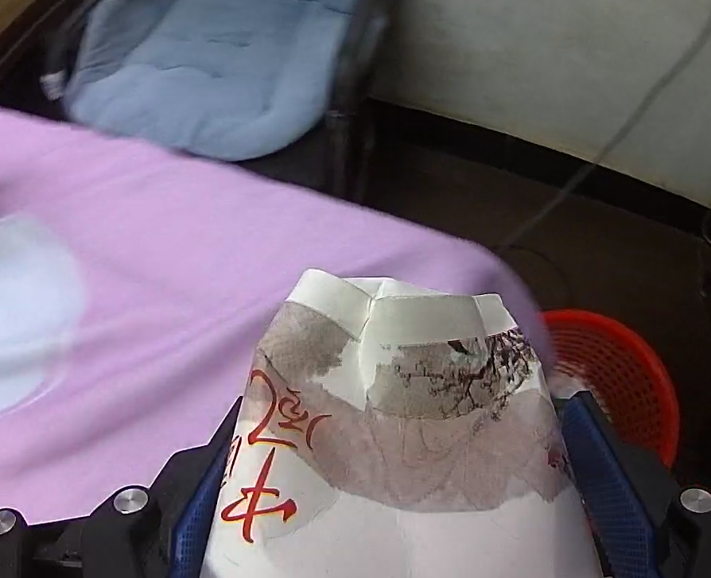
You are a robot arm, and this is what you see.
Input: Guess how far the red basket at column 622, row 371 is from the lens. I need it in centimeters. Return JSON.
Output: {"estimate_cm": 44.4}
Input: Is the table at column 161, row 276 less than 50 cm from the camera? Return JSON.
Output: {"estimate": true}
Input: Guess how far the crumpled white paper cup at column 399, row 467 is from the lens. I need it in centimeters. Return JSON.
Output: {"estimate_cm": 9.3}
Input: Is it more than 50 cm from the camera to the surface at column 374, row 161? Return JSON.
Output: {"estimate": true}
